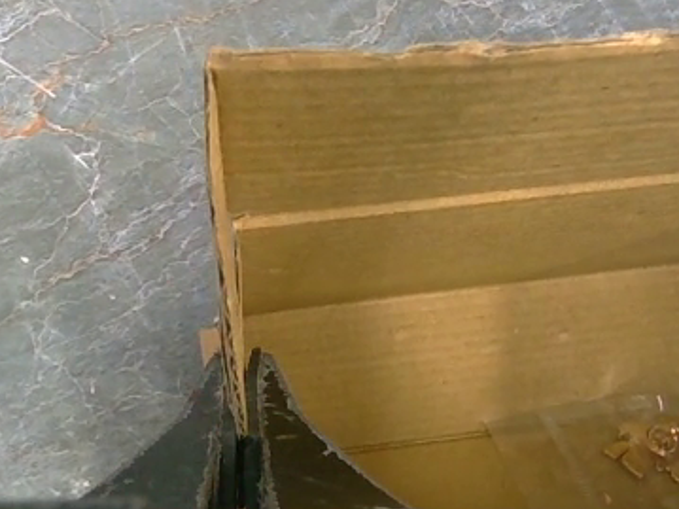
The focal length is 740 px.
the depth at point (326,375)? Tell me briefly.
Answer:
About 21.9 cm from the camera.
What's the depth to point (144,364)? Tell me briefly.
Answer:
It's roughly 22.1 cm from the lens.
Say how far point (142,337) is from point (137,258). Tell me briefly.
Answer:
2.6 cm
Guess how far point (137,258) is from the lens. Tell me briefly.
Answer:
Approximately 23.1 cm.
